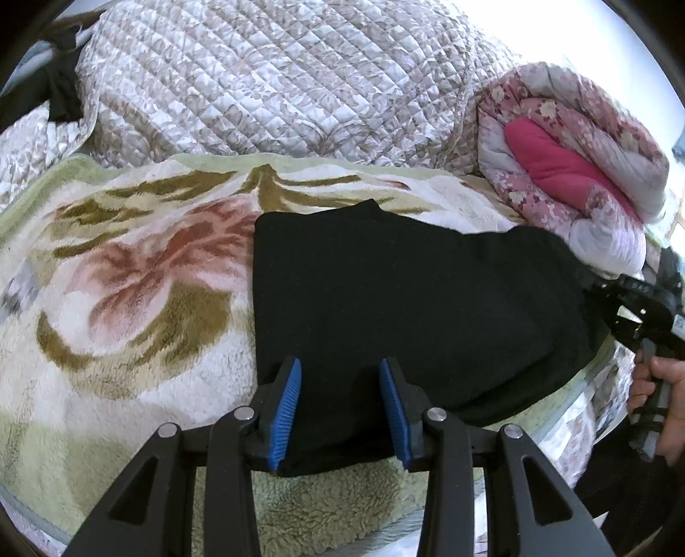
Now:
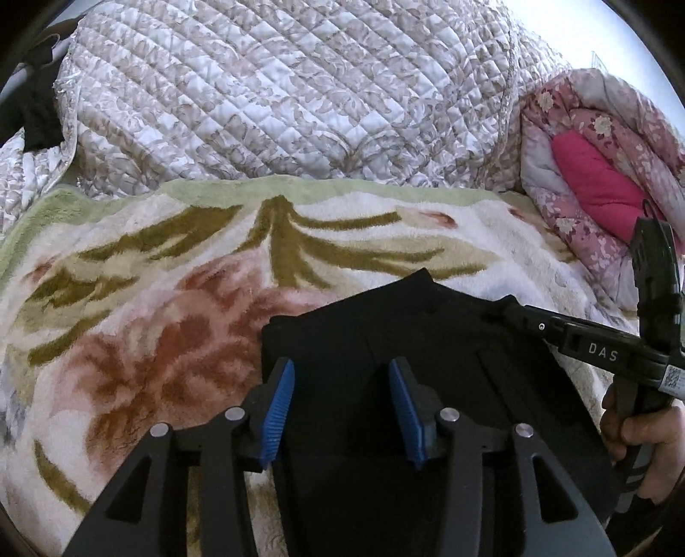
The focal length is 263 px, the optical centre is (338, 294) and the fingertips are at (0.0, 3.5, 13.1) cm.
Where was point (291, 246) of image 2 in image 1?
[274, 195]
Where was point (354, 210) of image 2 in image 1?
[323, 174]
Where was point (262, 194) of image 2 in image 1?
[252, 164]
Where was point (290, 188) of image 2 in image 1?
[275, 161]
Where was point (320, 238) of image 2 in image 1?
[296, 191]
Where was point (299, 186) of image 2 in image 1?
[281, 161]
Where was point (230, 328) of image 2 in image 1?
[226, 229]
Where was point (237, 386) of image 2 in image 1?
[230, 256]
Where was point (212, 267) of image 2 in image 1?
[215, 201]
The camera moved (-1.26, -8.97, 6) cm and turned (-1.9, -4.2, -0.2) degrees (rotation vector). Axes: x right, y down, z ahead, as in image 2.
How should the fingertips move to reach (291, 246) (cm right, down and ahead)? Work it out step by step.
In image 1: (274, 195)
Lens distortion: too large to triangulate
Depth ≈ 25.1 cm
Right of the camera ≈ -4.6 cm
Down from the camera ≈ -4.7 cm
From the fingertips = (right, down, depth) - fingertips = (-4.6, -4.7, 25.1) - (0.0, 3.5, 13.1) = (-4.6, -8.2, 12.0) cm
Would closing now pinch that exact spot? no
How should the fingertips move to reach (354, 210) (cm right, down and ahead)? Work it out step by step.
In image 1: (323, 174)
Lens distortion: too large to triangulate
Depth ≈ 28.6 cm
Right of the camera ≈ 1.8 cm
Down from the camera ≈ -9.4 cm
From the fingertips = (right, down, depth) - fingertips = (1.8, -9.4, 28.6) - (0.0, 3.5, 13.1) = (1.8, -12.9, 15.5) cm
Would closing now pinch that exact spot? no
